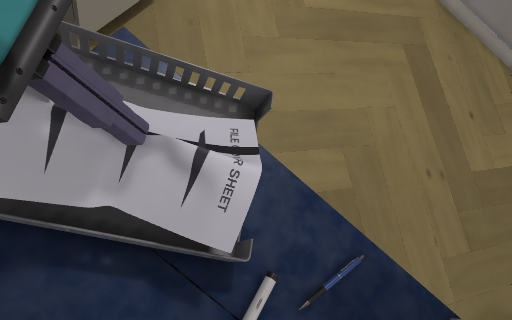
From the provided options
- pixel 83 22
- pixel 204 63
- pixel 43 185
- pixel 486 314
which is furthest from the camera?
pixel 486 314

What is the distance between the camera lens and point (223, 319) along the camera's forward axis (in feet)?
1.617

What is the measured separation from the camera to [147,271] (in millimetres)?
479

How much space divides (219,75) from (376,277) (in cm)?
40.3

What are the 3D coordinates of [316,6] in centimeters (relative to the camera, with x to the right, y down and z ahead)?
(29.6, -75.2, 179.7)

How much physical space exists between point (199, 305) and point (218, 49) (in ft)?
4.021

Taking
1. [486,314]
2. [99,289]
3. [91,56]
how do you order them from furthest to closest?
[486,314] > [91,56] > [99,289]

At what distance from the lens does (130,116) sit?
0.359 meters

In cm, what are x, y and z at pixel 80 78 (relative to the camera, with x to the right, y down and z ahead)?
(-14.7, -6.8, 30.7)

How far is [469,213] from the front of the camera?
1.729 m

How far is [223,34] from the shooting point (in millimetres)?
1555

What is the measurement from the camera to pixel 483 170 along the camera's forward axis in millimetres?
1851

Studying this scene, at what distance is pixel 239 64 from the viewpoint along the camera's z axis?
1.536 meters

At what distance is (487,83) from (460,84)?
0.219 meters

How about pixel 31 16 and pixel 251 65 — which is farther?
pixel 251 65

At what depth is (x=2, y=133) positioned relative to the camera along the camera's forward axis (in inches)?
13.71

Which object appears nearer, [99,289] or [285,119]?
[99,289]

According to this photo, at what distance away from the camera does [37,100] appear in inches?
13.60

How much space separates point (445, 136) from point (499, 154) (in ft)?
1.183

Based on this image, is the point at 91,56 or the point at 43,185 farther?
the point at 91,56

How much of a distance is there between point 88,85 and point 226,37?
4.336 feet

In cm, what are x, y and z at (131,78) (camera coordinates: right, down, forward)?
(-18.6, -12.2, 54.8)

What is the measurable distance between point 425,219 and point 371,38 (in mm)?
926
